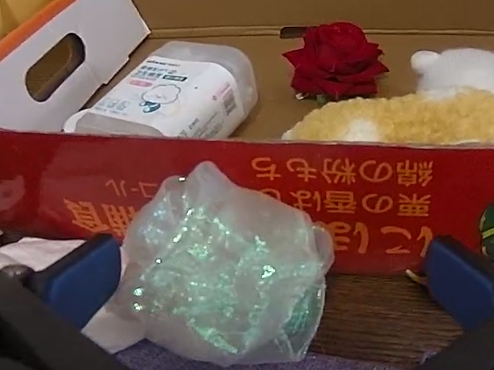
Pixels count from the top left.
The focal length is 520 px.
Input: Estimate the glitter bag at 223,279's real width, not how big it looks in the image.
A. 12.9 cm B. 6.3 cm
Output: B. 6.3 cm
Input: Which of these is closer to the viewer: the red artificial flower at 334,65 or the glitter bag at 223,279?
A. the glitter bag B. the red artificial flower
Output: A. the glitter bag
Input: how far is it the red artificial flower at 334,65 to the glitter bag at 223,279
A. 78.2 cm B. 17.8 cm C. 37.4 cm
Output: B. 17.8 cm
